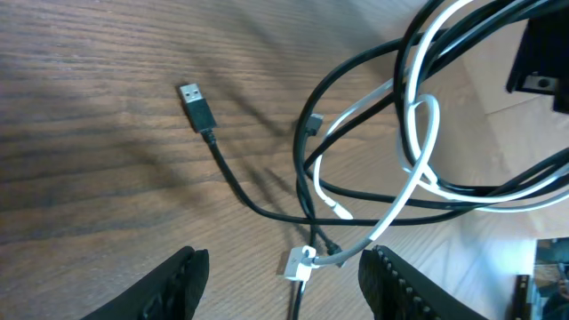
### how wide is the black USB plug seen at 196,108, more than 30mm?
No

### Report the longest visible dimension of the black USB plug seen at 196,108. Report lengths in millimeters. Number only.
35

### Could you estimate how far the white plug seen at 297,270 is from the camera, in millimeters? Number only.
205

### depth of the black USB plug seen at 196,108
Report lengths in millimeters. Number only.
201

